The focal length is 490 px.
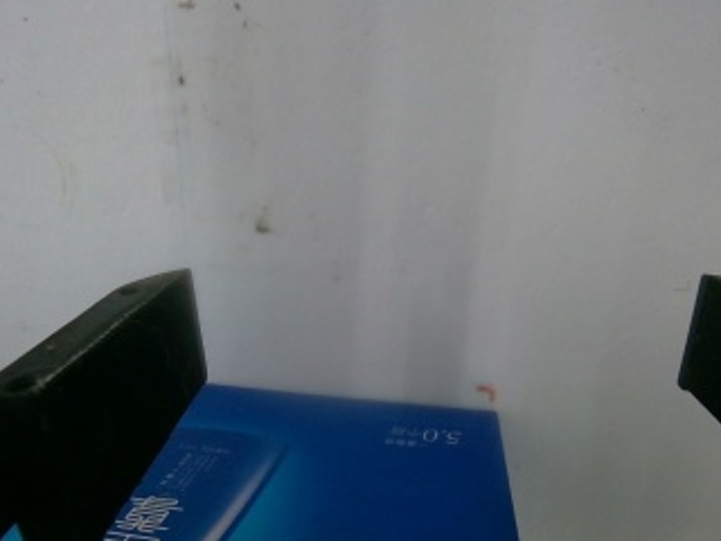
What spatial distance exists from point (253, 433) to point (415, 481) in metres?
0.076

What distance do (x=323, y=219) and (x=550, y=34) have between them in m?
0.127

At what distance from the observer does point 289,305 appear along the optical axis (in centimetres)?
24.7

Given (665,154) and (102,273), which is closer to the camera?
(665,154)

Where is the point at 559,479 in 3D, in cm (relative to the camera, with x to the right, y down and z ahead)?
(10.3, 10.8, 24.5)

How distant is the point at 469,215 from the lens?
221 mm

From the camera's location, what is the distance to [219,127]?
232 millimetres

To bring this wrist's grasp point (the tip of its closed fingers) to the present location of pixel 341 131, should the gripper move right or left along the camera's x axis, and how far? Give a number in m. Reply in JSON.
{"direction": "left", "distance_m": 0.025}

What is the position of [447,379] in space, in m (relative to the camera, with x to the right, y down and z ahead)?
(0.044, 0.055, 0.242)

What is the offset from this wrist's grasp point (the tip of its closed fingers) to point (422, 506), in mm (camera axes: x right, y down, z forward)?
(6, 78, 64)

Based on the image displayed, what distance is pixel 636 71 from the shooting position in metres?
0.196

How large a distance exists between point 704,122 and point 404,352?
167mm

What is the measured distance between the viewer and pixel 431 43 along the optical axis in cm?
20.7

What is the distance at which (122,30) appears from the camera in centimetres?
22.9

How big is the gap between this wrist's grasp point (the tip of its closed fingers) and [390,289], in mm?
123

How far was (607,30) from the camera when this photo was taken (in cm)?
19.4

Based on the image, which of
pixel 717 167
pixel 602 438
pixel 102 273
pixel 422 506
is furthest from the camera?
pixel 102 273

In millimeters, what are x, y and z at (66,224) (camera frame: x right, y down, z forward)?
(-149, -23, 257)

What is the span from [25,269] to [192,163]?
112mm

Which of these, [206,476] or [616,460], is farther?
[616,460]

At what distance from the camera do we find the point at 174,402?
0.087m

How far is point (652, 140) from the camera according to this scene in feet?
0.659

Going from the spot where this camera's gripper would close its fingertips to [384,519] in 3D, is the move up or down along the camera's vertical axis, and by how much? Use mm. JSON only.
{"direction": "down", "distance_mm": 80}

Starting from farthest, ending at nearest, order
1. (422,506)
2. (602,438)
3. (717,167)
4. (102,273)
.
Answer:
(102,273) > (602,438) > (717,167) > (422,506)

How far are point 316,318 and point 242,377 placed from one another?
5.4cm

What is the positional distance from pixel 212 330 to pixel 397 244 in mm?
106

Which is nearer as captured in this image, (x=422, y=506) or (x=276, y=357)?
(x=422, y=506)
